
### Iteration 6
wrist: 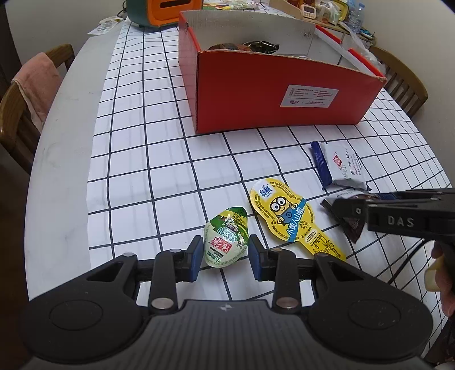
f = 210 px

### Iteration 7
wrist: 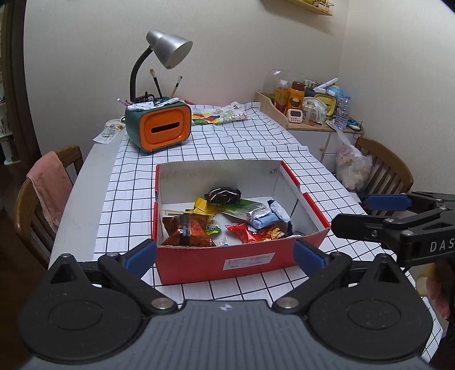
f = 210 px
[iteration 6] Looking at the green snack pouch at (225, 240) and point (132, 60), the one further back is point (132, 60).
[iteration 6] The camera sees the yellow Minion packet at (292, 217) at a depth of 7.9 inches.
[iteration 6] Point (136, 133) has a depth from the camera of 9.8 inches.
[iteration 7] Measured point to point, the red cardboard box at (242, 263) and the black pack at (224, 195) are 6.7 inches apart.
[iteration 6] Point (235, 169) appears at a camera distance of 9.3 inches.
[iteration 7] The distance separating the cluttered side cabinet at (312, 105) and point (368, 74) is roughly 19.6 inches.
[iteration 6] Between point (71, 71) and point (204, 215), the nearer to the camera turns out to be point (204, 215).
